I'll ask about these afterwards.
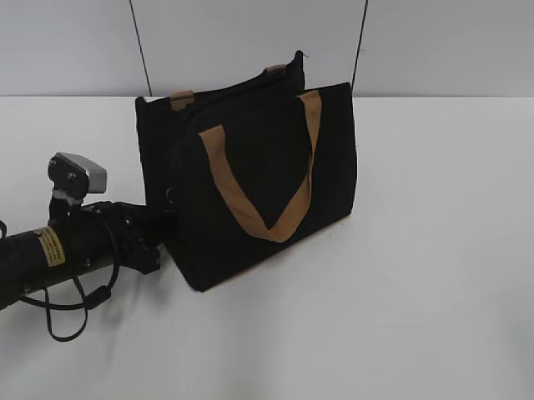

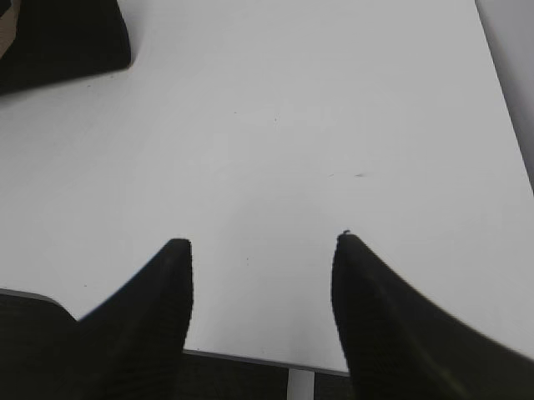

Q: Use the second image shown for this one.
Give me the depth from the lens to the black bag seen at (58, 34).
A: Roughly 376 mm from the viewpoint.
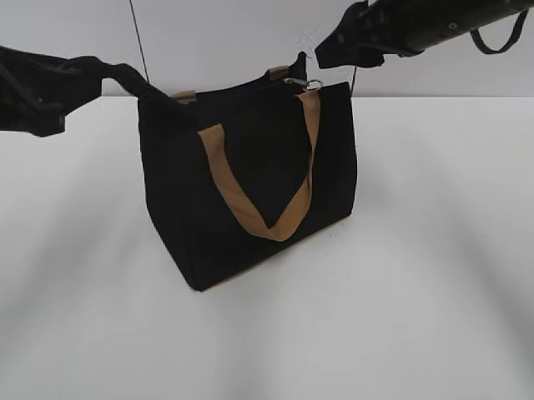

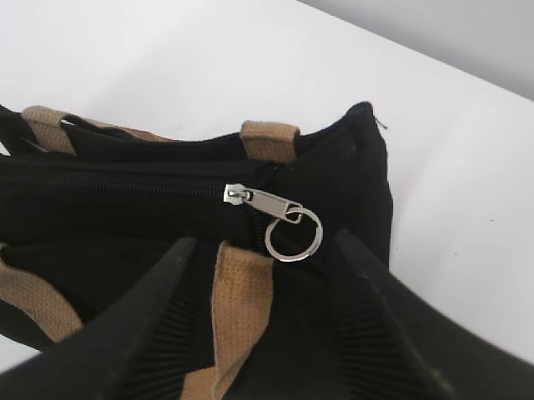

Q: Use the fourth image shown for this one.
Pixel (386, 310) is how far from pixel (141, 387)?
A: roughly 46 mm
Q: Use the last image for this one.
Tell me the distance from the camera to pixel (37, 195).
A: Estimated at 189 mm.
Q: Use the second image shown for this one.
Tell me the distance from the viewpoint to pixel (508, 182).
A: Its depth is about 412 mm.
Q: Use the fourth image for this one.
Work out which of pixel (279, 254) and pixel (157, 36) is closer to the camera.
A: The closer one is pixel (279, 254).
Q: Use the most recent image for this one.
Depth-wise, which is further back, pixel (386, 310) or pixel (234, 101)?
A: Pixel (234, 101) is the farther one.
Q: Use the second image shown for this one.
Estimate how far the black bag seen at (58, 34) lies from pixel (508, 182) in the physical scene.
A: Close to 452 mm.
